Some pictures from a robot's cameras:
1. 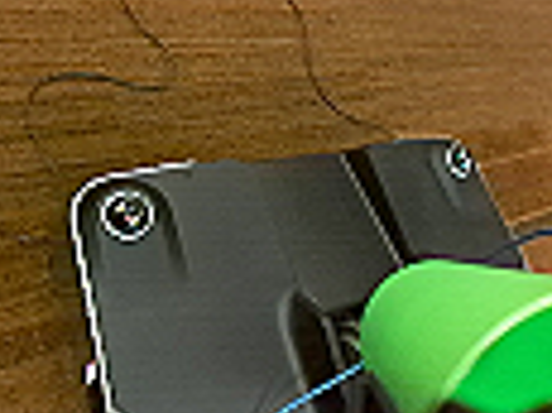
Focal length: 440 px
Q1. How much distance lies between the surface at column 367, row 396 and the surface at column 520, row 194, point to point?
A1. Around 115.5 cm.

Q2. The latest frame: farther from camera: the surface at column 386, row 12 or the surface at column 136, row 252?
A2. The surface at column 386, row 12 is deeper.

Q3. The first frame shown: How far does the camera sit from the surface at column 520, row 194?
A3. It's 112.1 cm away.

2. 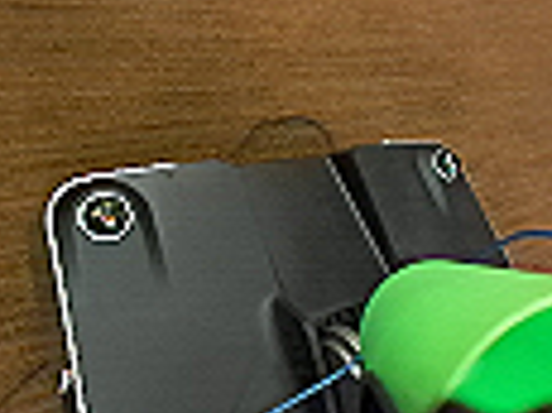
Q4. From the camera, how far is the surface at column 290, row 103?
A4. 81.9 cm or so.

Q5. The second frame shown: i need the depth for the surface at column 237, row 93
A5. 82.8 cm or so.

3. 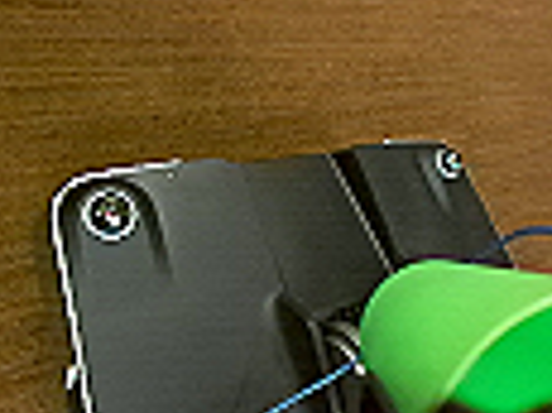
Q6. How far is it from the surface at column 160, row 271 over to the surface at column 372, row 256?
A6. 30.5 cm

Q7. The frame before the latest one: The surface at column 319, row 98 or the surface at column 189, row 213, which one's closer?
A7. That's the surface at column 189, row 213.

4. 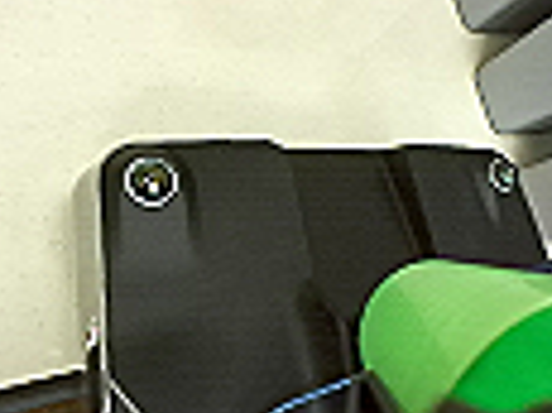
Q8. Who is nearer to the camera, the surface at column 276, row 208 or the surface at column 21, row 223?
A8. Pretty sure it's the surface at column 276, row 208.

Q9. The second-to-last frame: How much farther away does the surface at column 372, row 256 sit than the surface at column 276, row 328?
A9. 14.2 cm behind.

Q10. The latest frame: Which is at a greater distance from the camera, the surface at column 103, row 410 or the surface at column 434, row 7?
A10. The surface at column 434, row 7 is the farther one.

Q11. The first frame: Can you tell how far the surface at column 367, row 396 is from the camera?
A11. Depth: 15.4 cm.

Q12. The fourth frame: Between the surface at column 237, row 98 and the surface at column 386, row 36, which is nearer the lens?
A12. It's the surface at column 237, row 98.

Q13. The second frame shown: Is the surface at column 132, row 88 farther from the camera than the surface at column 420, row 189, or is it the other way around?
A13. The surface at column 132, row 88, by depth.

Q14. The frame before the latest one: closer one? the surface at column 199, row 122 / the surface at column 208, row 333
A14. That's the surface at column 208, row 333.

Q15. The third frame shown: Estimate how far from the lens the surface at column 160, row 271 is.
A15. Around 49.0 cm.

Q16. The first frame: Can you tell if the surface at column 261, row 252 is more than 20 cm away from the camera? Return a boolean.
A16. true

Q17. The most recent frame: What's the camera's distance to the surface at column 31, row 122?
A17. 73.7 cm.

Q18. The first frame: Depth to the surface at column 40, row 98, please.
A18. About 76.4 cm.

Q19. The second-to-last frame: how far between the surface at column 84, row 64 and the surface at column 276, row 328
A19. Straight line: 62.0 cm.

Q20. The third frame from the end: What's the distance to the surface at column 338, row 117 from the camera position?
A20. Looks like 81.9 cm.

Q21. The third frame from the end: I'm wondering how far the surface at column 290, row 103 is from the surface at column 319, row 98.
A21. 6.1 cm

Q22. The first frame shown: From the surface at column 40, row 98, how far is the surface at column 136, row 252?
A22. Around 43.1 cm.

